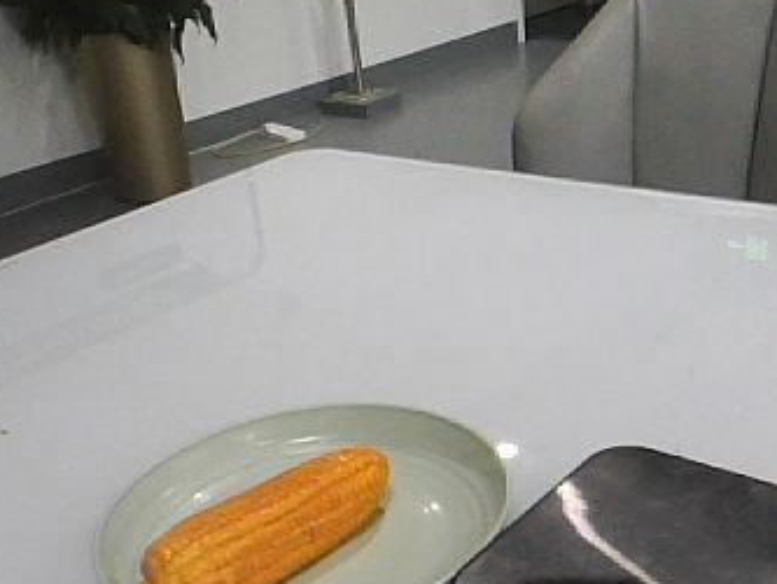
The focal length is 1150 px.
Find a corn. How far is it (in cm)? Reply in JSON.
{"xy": [222, 557], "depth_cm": 49.8}
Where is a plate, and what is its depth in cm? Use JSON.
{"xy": [446, 501], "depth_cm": 57.6}
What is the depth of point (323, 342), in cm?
78.7
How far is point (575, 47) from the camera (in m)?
1.26
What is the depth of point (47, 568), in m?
0.57
